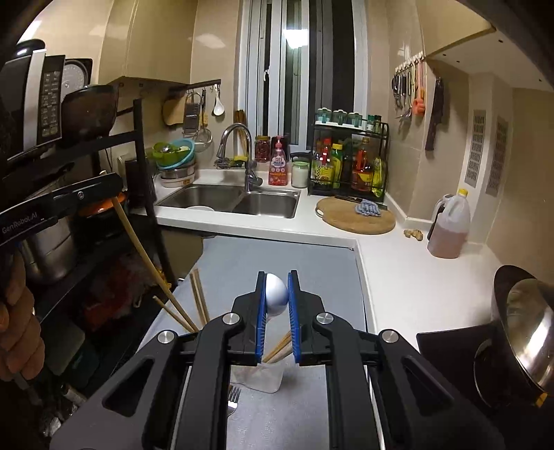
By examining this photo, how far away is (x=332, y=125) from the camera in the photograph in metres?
0.921

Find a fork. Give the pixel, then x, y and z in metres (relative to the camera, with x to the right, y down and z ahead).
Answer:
[234, 398], at (-0.077, 0.310, 0.285)

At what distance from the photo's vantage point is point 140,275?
0.838 meters

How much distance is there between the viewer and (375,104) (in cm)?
93.8

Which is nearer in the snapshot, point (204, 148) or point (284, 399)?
point (284, 399)

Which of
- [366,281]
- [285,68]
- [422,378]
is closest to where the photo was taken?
[422,378]

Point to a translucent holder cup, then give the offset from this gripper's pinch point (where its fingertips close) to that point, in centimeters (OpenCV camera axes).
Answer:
[258,377], offset (-3.1, 21.4, 15.8)

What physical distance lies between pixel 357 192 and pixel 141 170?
995 millimetres

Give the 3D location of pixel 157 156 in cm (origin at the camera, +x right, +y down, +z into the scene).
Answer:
(-66.3, -38.8, 100.1)

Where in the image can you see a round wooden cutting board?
[346,218]

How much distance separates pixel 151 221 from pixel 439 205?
112.9 centimetres

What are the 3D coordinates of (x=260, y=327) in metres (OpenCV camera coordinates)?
(-0.006, 0.040, 0.077)

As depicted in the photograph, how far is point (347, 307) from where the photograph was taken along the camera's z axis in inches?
18.94

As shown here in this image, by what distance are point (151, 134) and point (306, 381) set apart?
1445mm

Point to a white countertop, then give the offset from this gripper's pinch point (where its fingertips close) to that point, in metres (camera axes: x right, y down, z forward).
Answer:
[409, 277], offset (0.374, 0.107, 0.377)

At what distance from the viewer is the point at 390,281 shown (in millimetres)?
499

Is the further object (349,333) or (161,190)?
(161,190)

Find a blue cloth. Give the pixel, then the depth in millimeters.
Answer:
(369, 209), 825 millimeters

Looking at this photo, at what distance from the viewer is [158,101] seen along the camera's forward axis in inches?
41.01

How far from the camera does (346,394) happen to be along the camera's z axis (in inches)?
1.71

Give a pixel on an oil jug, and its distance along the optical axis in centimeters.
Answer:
[448, 228], 53.2 centimeters

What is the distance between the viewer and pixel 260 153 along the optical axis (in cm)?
119.5

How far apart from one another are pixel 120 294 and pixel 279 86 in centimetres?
137.8
